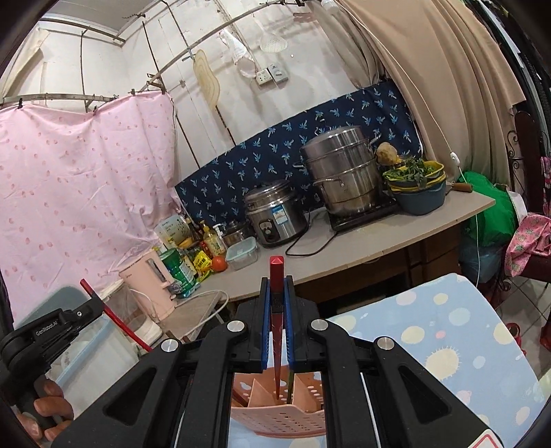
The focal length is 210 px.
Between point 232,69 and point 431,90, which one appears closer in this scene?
point 431,90

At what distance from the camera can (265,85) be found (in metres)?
1.047

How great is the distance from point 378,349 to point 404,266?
0.791m

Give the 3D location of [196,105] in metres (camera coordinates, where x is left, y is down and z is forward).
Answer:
(0.521, -0.812, 1.133)

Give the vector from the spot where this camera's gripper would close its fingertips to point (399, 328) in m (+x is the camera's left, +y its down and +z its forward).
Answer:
(-0.241, 0.155, 0.209)

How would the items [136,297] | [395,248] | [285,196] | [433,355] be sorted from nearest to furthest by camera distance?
1. [433,355]
2. [395,248]
3. [136,297]
4. [285,196]

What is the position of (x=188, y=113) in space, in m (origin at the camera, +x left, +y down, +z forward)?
(0.575, -0.768, 1.156)

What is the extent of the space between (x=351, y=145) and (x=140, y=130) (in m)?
1.109

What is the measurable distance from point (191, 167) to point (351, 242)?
110.1 cm

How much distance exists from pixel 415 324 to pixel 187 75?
167.1cm

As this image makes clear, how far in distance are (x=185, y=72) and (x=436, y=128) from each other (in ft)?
5.037

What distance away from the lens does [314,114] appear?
0.972 meters

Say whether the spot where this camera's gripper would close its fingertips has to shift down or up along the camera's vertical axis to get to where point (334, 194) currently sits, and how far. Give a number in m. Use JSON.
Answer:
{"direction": "up", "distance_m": 0.173}

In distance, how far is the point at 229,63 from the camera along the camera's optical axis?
100.9 cm

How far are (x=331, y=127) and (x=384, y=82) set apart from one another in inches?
16.56

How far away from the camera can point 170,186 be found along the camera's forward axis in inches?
46.97

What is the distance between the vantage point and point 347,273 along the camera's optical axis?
0.713 metres

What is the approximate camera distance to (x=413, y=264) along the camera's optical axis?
70.4cm

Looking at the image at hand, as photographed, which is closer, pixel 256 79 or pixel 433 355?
pixel 433 355

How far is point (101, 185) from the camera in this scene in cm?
72.4

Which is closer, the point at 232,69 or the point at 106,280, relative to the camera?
the point at 106,280

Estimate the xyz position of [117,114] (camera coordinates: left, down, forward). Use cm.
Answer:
(89.4, -66.0, 81.1)

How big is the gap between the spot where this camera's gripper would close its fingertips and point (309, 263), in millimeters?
585

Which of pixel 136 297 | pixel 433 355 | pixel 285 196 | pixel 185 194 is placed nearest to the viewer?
pixel 433 355

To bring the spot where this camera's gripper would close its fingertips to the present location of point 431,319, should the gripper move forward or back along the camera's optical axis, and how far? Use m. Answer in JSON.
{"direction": "forward", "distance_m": 0.180}

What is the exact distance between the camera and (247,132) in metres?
1.164

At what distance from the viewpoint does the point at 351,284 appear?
2.402 ft
